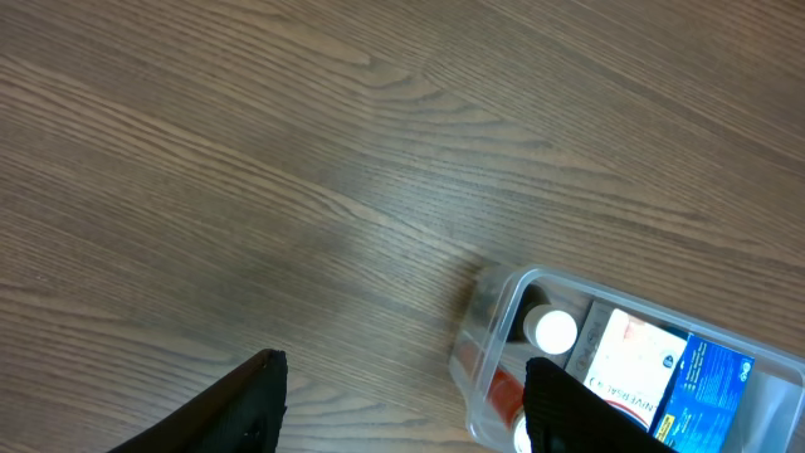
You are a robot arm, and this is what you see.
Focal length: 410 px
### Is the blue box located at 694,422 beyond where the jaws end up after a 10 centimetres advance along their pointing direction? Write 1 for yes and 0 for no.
1

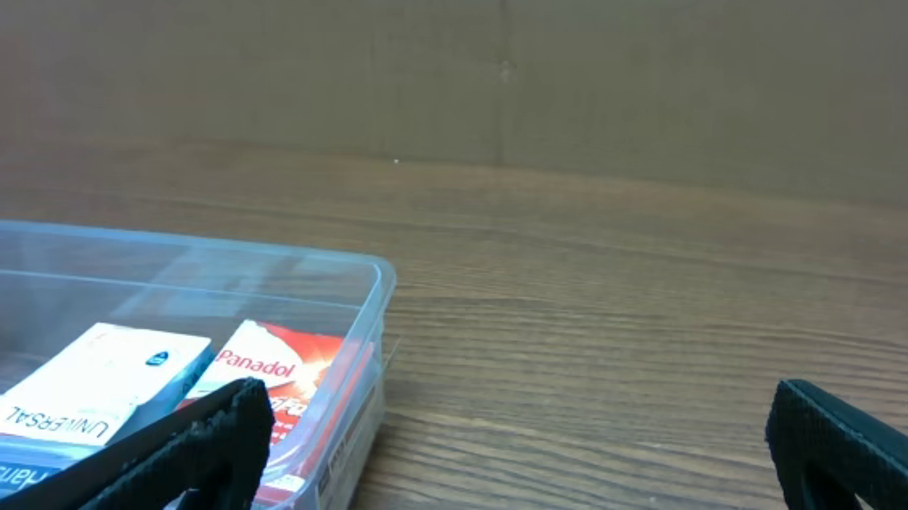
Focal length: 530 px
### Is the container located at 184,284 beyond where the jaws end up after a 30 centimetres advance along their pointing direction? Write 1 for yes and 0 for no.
0

